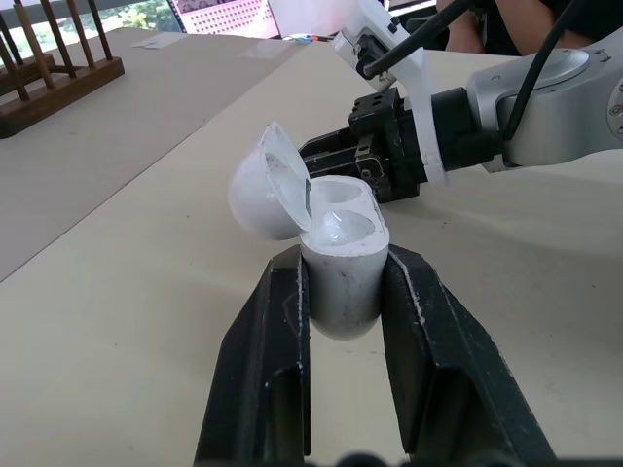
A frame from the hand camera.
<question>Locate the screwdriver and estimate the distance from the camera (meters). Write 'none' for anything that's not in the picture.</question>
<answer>none</answer>
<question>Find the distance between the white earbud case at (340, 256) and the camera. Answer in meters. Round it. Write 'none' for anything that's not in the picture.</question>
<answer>0.08 m</answer>
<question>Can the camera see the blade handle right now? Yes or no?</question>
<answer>no</answer>
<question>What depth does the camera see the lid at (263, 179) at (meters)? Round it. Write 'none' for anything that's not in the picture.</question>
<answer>0.08 m</answer>
